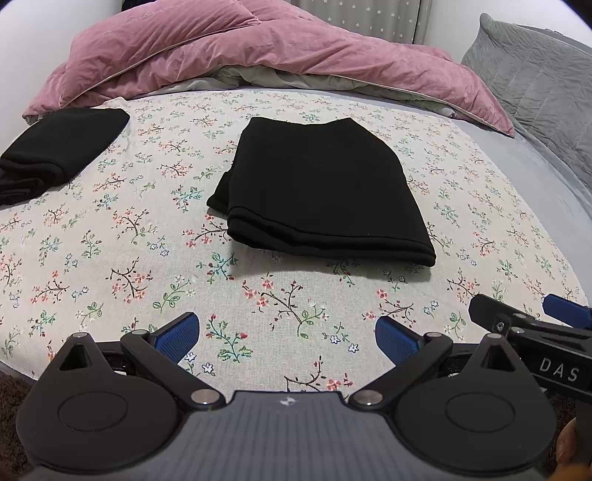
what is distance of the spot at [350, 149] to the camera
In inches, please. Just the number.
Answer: 15.5
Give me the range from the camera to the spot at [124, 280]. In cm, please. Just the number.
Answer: 25.1
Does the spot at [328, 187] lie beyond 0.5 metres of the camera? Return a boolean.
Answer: False
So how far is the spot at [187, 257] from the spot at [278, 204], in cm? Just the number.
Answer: 11.0
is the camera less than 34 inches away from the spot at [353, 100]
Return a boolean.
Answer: True
